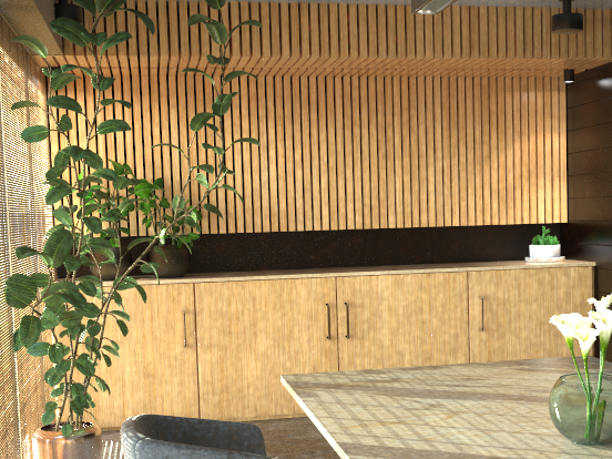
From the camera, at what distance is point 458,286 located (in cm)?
885

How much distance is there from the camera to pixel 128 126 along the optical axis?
597cm

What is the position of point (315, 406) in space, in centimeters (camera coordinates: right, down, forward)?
(4, 80, 443)

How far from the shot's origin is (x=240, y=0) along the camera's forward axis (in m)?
7.96

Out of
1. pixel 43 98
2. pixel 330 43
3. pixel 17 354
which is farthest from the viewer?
pixel 43 98

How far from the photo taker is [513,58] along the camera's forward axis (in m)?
8.35

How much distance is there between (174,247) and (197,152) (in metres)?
1.10

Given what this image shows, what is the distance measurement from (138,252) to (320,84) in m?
2.30

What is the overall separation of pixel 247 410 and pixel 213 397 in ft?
1.06

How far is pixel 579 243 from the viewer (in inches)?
372

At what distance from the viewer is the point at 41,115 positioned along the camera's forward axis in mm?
8375

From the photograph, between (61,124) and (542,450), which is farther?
(61,124)

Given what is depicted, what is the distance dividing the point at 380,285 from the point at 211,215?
169cm

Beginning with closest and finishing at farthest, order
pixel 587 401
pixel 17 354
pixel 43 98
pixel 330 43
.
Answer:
pixel 587 401 < pixel 17 354 < pixel 330 43 < pixel 43 98

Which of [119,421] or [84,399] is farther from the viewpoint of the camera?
[119,421]

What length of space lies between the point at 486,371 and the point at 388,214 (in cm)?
429

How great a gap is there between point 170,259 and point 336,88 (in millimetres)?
2259

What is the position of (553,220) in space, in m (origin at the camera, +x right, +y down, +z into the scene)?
(2.45, -0.10, 9.62)

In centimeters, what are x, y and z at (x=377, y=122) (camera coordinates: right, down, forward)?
(68, -101, 937)

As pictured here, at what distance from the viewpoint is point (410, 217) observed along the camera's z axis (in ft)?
30.8

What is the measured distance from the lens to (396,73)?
9132 millimetres

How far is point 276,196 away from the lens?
9194mm

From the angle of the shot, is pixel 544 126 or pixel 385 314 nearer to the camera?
pixel 385 314
